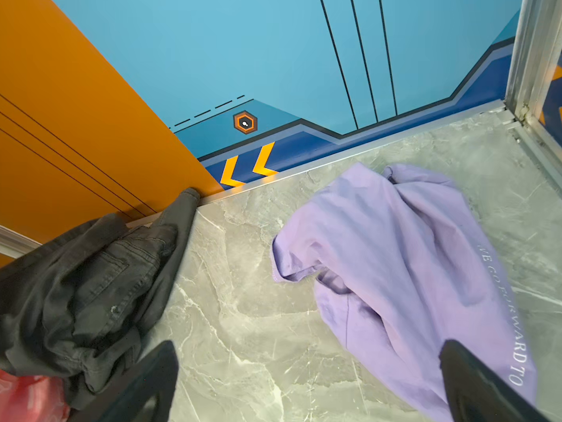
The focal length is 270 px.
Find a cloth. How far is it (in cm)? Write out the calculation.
Location: (413, 287)
Opposite edges: (360, 361), (484, 235)
Size in the image = √((484 - 360)² + (361 - 235)²) = 177 px
Physical size ≈ 18.5 cm
Depth = focal length · physical size / size in the image = 270 · 18.5 / 177 = 28.2 cm
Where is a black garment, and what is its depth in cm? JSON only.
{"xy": [66, 310], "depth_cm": 39.0}
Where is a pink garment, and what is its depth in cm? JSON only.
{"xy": [0, 409], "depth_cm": 32.0}
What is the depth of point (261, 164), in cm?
55.9
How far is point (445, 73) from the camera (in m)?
0.428
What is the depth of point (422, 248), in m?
0.282
